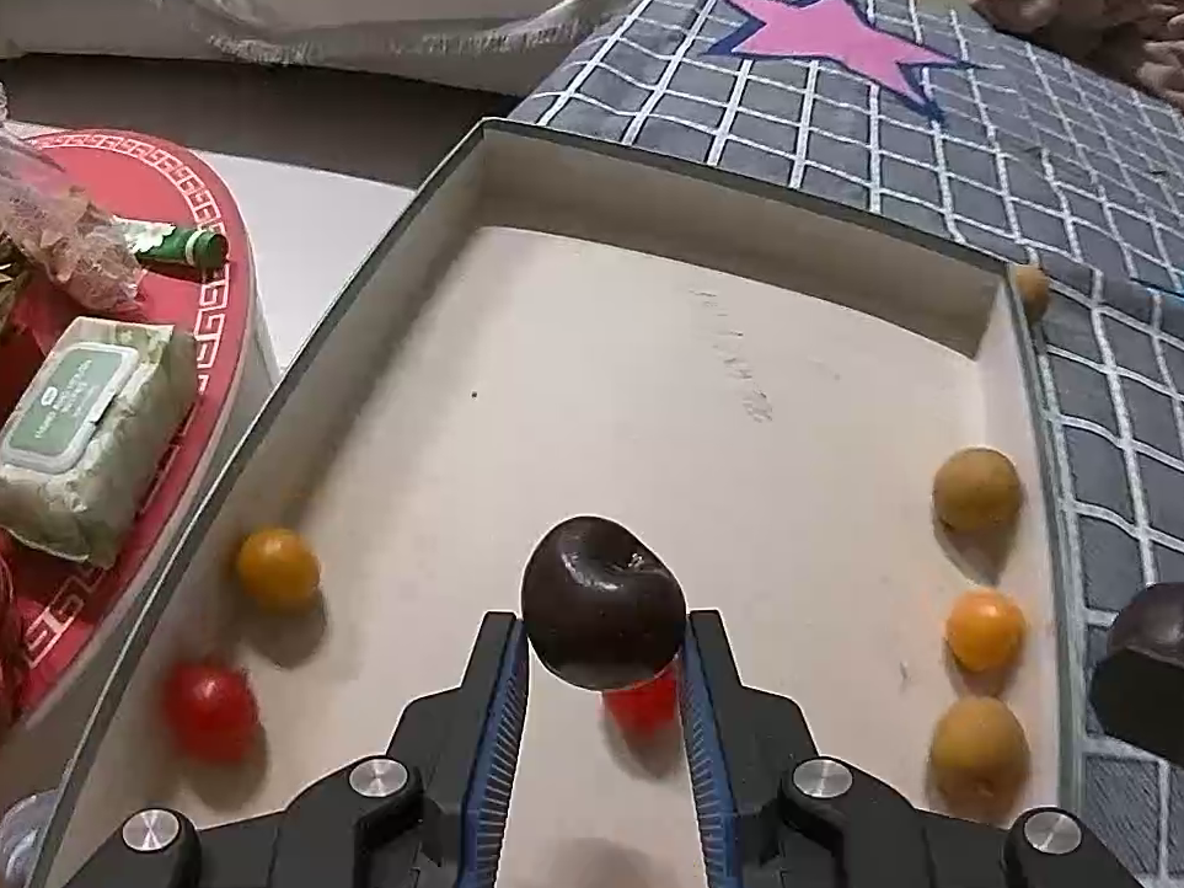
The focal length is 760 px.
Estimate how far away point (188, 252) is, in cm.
51.9
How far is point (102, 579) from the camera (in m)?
0.365
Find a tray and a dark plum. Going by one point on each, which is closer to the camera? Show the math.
Tray: pixel (718, 384), depth ~ 24.0 cm
Dark plum: pixel (604, 603), depth ~ 11.1 cm
Compare the depths: 11.1 < 24.0
Closer: dark plum
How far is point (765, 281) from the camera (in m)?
0.273
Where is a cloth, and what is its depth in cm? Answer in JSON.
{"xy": [1148, 187], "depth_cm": 40.8}
